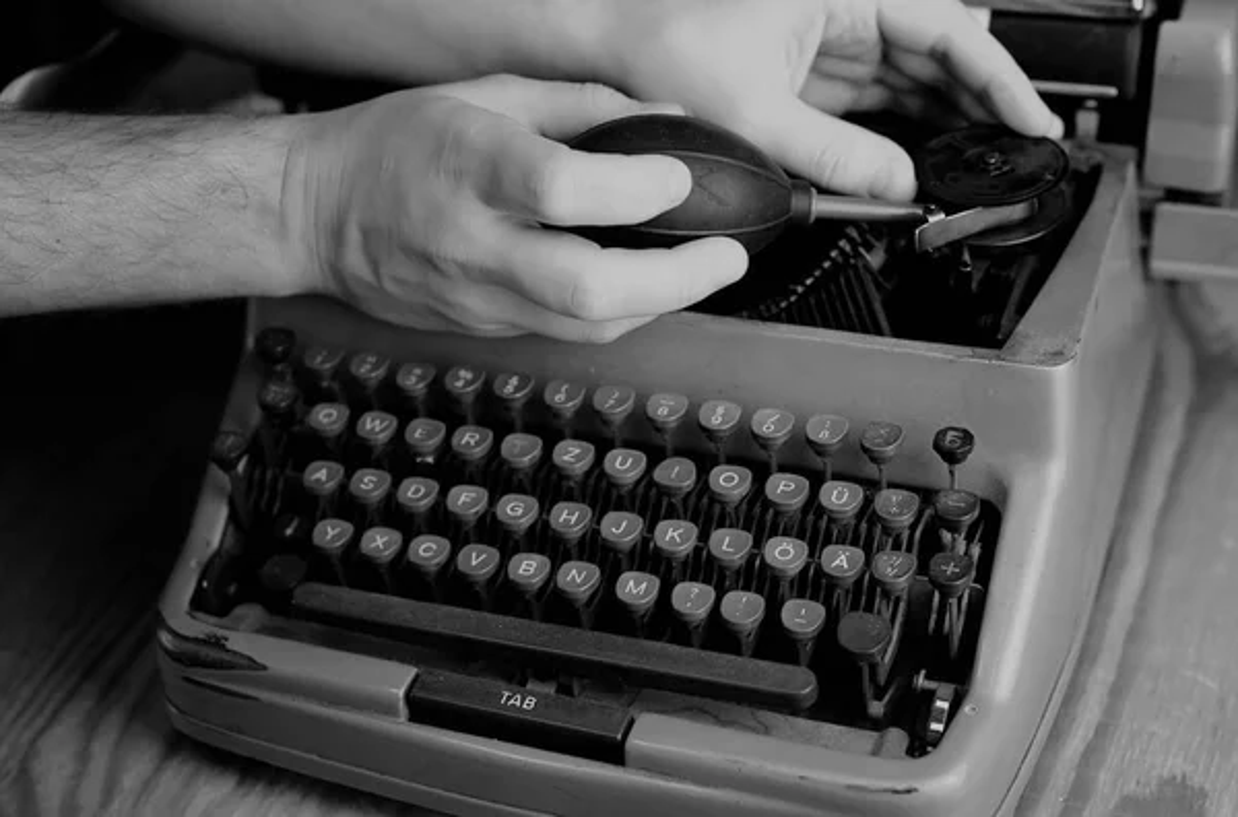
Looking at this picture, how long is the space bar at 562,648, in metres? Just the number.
0.169
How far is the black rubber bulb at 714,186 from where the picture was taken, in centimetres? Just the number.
75.6
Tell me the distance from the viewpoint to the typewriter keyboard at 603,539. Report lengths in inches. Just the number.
30.1
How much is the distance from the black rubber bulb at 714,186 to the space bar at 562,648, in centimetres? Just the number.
15.6
